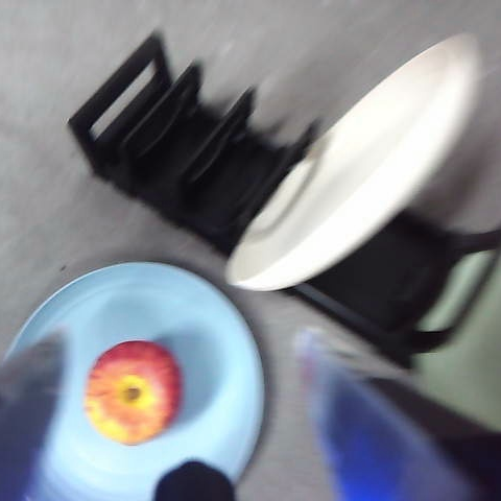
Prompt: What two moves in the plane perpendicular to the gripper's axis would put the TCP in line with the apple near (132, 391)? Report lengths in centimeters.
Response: Left 3.6 cm, down 12.8 cm.

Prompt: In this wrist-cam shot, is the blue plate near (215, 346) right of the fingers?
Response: Yep.

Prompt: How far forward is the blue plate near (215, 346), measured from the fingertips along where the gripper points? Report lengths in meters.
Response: About 0.208 m.

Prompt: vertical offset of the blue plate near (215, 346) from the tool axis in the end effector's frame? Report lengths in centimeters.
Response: Down 13.6 cm.

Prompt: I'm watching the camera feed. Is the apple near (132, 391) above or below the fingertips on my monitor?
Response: Below.

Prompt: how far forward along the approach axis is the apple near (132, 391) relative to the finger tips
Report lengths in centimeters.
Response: About 14.0 cm.

